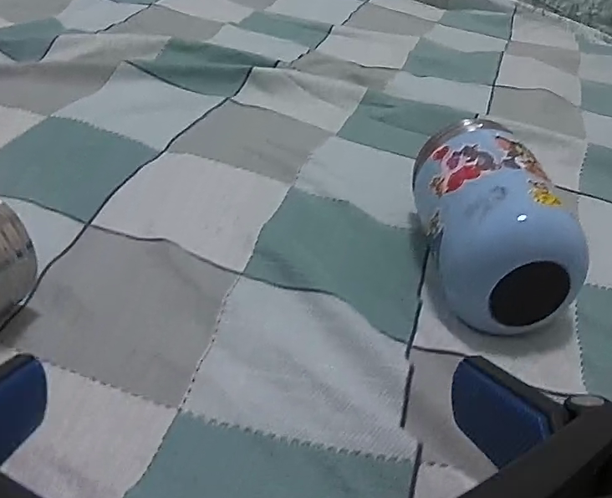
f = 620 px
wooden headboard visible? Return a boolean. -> false
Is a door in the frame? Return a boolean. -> false
